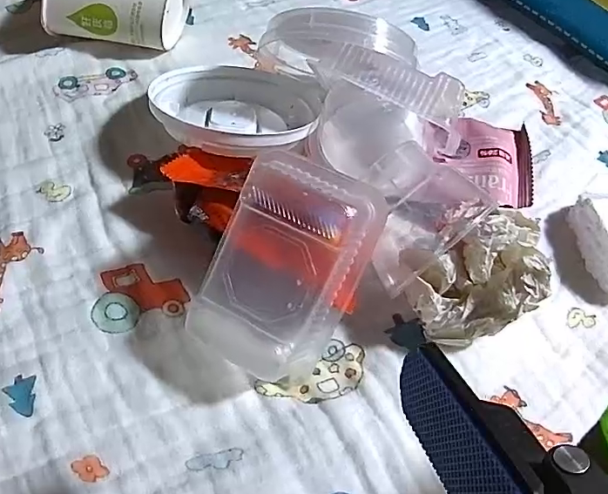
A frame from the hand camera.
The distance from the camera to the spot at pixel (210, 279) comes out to 205 millimeters.
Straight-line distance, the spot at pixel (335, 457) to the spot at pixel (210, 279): 89 millimeters.
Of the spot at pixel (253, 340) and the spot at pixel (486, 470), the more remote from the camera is the spot at pixel (253, 340).
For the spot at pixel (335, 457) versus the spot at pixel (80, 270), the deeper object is the spot at pixel (80, 270).
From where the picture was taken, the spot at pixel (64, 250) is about 243 millimeters away.
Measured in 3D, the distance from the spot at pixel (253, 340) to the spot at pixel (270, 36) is 160 millimeters.
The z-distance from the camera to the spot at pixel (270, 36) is 267 millimeters.
